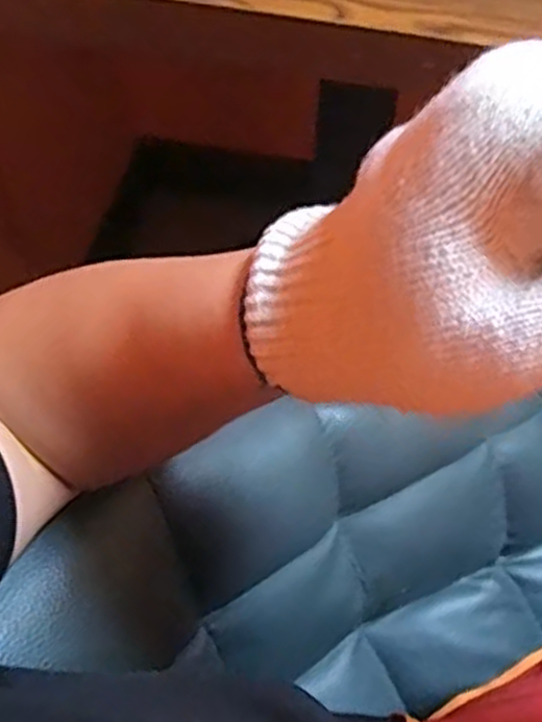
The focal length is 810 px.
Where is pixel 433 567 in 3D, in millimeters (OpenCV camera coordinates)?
(114, 146, 554)

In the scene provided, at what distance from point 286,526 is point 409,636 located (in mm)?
163

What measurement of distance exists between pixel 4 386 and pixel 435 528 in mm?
309

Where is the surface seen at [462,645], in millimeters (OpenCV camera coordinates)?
(140, 209, 574)

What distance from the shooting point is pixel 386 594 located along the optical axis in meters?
0.53

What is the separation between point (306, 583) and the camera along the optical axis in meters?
0.49

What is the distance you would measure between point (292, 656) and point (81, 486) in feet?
0.66

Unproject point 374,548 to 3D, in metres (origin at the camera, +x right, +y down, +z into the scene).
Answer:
(0.068, 0.123, 0.517)

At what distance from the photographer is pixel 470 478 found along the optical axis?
0.54 meters

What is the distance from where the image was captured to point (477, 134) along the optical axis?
178mm

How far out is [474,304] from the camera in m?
0.19

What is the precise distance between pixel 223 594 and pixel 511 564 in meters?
0.25

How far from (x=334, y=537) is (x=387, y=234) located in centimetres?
33.8

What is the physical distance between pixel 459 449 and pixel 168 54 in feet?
1.67

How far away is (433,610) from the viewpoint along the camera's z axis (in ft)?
1.88

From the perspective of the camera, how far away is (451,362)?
0.20 metres

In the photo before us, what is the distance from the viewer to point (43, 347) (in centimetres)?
33.1

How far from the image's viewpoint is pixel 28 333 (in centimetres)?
33.7
